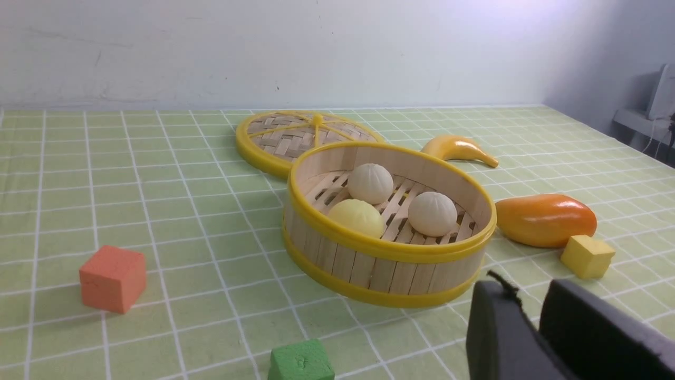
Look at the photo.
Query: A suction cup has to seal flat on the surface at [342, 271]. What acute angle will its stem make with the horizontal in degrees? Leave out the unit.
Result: 1
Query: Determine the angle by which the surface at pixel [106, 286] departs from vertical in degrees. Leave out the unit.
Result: 1
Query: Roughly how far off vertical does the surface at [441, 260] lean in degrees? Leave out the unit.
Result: 2
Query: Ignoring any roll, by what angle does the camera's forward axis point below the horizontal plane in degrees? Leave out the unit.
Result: 28
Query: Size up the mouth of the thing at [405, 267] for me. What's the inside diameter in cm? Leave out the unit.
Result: 21.1
